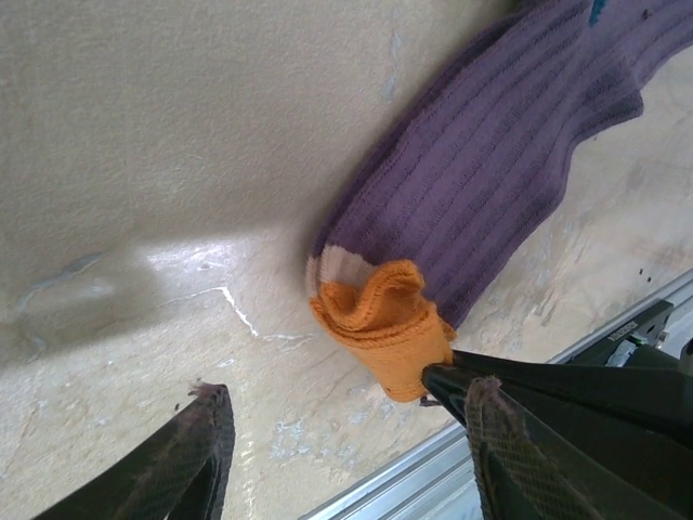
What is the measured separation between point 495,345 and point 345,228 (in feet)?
0.475

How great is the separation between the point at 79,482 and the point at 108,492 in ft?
0.264

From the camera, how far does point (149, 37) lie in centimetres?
8.7

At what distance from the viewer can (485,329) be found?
0.219 metres

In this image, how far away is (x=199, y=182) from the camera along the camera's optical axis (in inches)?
4.11

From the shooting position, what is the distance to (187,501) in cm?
7.3

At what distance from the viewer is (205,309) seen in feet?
0.391

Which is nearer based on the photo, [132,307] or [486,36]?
[132,307]

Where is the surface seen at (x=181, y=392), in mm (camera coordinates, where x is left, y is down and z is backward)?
(48, 40, -125)

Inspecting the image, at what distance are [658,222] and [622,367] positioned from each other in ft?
0.800

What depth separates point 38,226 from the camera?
0.289ft

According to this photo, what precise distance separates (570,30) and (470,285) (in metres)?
0.098

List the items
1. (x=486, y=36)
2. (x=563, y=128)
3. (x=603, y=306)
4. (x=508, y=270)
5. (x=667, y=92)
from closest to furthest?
1. (x=486, y=36)
2. (x=563, y=128)
3. (x=508, y=270)
4. (x=667, y=92)
5. (x=603, y=306)

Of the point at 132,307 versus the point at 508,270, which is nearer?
the point at 132,307

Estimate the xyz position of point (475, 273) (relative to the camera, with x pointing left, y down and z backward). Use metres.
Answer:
(-0.053, 0.006, -0.168)

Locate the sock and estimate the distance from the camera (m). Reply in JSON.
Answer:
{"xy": [498, 185], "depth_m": 0.157}

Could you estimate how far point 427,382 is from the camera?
0.155 meters

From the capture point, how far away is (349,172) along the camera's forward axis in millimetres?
130
